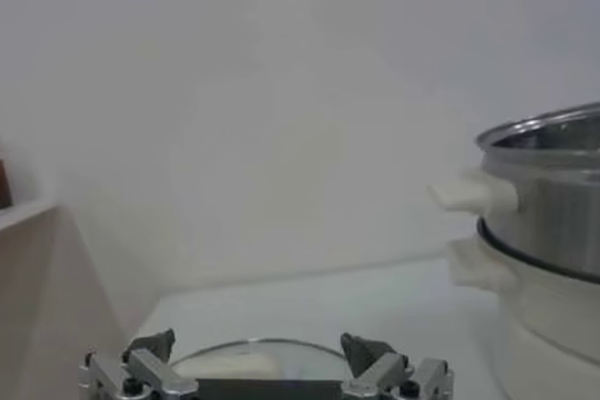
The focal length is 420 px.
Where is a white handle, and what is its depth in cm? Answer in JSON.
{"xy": [480, 194], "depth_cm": 28.5}
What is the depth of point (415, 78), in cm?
59.8
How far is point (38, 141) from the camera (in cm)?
72.9
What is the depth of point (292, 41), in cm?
61.4
